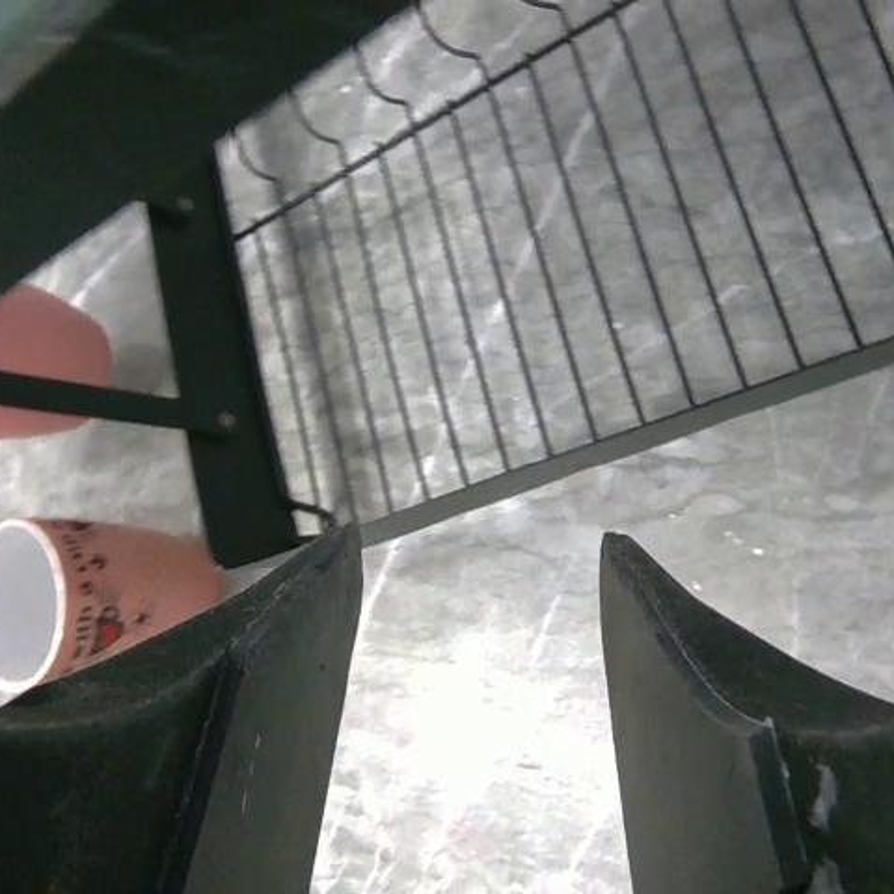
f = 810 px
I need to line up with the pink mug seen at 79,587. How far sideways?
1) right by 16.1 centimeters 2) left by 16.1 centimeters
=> 2
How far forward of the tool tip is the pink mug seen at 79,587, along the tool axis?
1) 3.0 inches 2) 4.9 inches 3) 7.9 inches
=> 1
